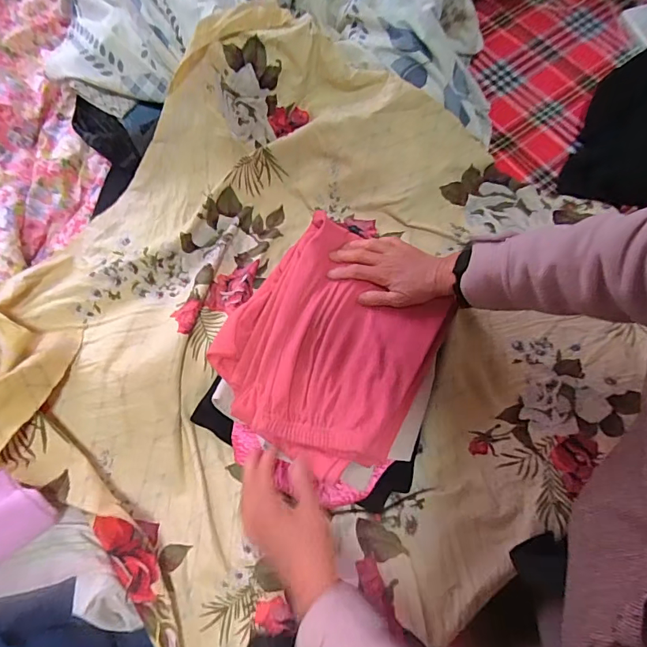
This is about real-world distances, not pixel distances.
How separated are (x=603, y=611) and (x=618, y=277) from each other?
0.272 m

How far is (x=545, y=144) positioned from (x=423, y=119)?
28.1 centimetres

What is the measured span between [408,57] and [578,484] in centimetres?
65.4

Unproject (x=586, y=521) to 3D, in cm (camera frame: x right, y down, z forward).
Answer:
(16.5, 12.4, 27.9)

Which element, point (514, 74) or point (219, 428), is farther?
point (514, 74)

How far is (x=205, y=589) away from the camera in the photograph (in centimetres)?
55.0

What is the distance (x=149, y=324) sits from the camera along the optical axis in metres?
0.638

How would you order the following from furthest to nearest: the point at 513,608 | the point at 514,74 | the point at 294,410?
the point at 514,74 > the point at 513,608 > the point at 294,410

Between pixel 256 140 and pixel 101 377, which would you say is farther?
pixel 256 140

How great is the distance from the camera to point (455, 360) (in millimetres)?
656

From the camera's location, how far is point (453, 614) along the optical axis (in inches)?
21.13

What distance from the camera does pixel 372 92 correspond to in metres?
0.678

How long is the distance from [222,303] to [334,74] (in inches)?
15.33

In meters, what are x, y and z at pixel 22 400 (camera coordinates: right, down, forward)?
(-0.363, 0.093, 0.534)

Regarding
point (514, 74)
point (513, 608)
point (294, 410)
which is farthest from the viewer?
point (514, 74)

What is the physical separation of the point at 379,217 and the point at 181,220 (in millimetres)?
324

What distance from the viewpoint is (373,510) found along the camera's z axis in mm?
570

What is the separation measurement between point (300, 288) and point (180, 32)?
0.435 metres

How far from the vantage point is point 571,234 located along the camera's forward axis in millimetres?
437

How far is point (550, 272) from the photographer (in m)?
0.435

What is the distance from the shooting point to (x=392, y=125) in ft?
2.241

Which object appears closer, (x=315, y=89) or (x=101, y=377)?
(x=101, y=377)

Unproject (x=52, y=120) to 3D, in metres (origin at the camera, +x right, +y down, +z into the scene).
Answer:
(-0.482, -0.361, 0.788)
